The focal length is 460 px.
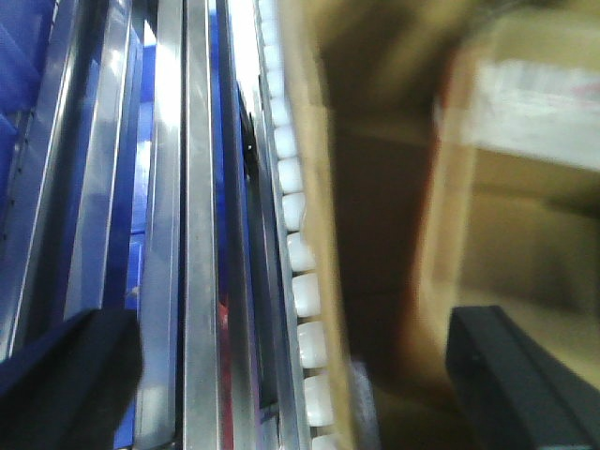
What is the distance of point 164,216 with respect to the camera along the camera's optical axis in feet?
1.240

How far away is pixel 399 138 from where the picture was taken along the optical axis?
15.75 inches

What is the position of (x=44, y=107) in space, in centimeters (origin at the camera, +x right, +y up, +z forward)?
(-24.7, 9.9, 47.3)

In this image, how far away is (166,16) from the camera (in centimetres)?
52.1

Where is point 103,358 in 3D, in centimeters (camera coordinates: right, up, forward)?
(-3.6, -3.0, 9.1)

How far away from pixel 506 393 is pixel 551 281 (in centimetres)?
28.6

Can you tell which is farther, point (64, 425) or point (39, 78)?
point (39, 78)

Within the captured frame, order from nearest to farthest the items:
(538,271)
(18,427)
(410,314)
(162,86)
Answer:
(18,427) < (410,314) < (538,271) < (162,86)

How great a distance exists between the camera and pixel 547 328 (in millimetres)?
303

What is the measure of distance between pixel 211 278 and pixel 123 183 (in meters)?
0.140

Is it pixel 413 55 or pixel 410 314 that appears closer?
pixel 410 314

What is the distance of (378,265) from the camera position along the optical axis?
1.147ft

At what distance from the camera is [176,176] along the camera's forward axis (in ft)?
1.304

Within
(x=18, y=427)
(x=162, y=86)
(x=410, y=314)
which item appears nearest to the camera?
(x=18, y=427)

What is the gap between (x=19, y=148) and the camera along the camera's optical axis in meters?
0.450

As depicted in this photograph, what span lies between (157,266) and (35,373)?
27.8 centimetres

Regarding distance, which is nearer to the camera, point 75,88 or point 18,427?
point 18,427

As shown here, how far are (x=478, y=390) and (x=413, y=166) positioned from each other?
31.1cm

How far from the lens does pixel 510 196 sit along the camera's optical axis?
34.6 cm

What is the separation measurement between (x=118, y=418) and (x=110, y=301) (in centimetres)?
27.1

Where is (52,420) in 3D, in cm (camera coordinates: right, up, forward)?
(-3.9, -3.5, 7.7)

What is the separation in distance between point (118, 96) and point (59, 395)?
1.469 ft

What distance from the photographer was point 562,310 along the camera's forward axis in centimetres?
31.5
